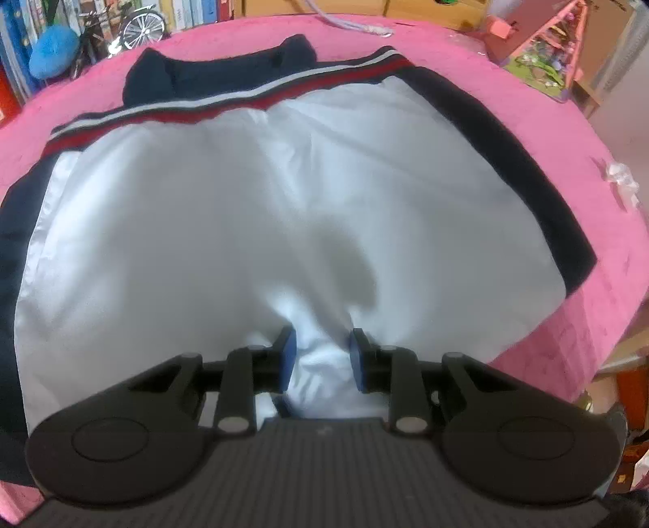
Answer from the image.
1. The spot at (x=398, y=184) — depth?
Depth: 173 millimeters.
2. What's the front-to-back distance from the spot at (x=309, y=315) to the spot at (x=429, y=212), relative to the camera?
It's 24 millimeters farther away.
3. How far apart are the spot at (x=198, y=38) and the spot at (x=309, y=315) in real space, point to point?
Roughly 386 millimeters in a straight line.
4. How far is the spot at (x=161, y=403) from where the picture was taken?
61 millimeters from the camera.
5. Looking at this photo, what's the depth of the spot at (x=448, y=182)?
Roughly 175 millimeters.
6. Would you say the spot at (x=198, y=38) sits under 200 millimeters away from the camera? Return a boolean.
false
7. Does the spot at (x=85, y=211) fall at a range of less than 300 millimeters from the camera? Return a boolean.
true
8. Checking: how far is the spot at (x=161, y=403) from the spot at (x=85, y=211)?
I'd say 146 millimeters.
